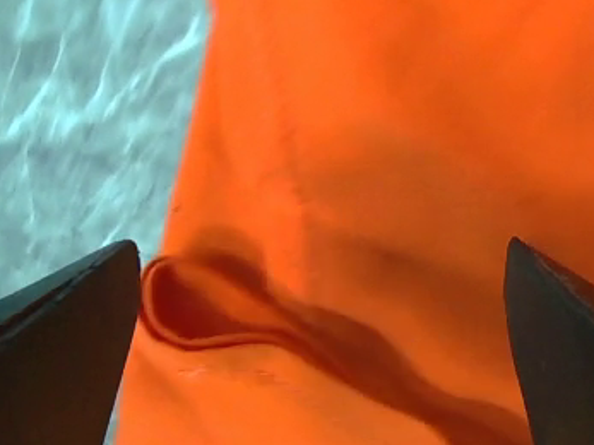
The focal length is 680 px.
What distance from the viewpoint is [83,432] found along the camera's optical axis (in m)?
0.123

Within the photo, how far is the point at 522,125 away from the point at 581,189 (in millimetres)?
19

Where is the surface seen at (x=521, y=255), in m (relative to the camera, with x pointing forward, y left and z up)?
(0.132, -0.045, -0.007)

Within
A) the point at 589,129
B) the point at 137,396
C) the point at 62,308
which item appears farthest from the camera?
the point at 137,396

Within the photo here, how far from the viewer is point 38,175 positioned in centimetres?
24.6

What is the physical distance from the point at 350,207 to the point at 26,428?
0.312 ft

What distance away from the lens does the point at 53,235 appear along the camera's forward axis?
24.9 centimetres

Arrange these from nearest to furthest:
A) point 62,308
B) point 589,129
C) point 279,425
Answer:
point 62,308 < point 589,129 < point 279,425

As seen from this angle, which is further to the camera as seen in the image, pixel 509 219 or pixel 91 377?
pixel 509 219

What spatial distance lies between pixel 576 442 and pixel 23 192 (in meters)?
0.212

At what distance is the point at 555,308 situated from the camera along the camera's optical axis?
0.109m

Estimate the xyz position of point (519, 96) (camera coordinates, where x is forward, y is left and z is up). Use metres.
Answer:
(0.148, -0.051, 0.029)

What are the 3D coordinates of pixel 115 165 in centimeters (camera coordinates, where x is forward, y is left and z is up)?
(22.7, 6.0, 1.9)

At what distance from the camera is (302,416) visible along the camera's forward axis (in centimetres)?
19.1

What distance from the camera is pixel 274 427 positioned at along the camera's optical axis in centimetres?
19.6

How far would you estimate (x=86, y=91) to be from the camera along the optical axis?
0.738ft

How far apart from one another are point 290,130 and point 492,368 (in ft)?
0.258

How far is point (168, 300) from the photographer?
0.205 metres

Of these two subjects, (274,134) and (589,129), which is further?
(274,134)

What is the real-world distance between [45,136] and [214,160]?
8.2 cm

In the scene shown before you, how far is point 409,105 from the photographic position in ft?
0.521

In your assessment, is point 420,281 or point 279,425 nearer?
point 420,281

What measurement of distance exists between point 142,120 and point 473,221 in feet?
0.366
